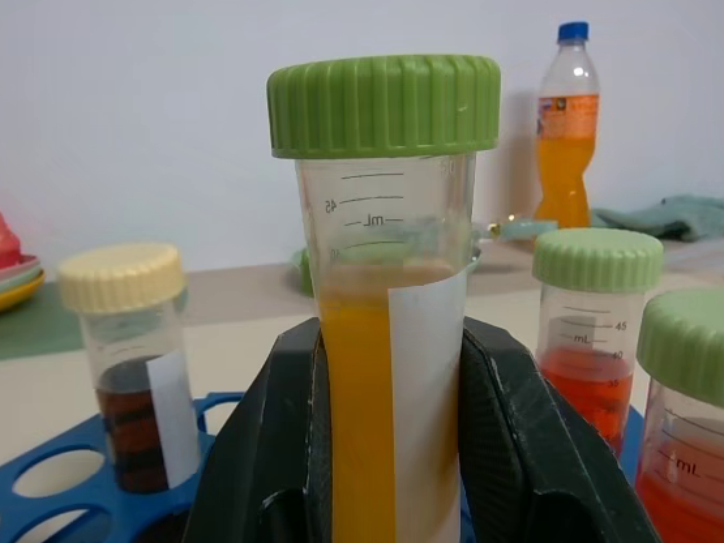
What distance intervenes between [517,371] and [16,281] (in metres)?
0.489

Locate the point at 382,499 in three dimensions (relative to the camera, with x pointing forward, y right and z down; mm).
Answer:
(84, 3, 37)

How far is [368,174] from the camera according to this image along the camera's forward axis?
73mm

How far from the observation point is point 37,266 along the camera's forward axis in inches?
18.73

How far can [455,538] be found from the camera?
9.4 centimetres

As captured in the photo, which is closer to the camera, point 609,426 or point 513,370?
point 513,370

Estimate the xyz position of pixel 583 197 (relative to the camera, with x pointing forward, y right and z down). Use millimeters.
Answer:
(592, 247, -82)

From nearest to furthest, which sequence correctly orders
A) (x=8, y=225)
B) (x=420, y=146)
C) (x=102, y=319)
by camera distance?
(x=420, y=146) < (x=102, y=319) < (x=8, y=225)

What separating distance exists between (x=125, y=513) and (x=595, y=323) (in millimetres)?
147

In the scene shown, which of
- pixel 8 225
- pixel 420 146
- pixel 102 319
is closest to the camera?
pixel 420 146

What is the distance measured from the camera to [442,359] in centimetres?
8.0

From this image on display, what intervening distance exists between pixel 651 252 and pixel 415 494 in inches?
3.87

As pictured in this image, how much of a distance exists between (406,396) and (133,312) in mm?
96

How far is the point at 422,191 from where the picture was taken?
7.5cm

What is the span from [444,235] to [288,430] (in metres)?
0.035

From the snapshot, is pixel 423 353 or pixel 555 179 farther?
pixel 555 179

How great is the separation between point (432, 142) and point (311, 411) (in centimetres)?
3.9

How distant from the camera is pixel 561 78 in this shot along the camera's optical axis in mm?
563

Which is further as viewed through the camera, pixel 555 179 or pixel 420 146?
pixel 555 179

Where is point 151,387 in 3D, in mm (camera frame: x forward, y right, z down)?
(152, -63, 35)

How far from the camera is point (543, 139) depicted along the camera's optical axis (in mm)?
581

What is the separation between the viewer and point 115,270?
0.141 meters

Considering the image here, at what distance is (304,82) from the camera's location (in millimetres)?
69
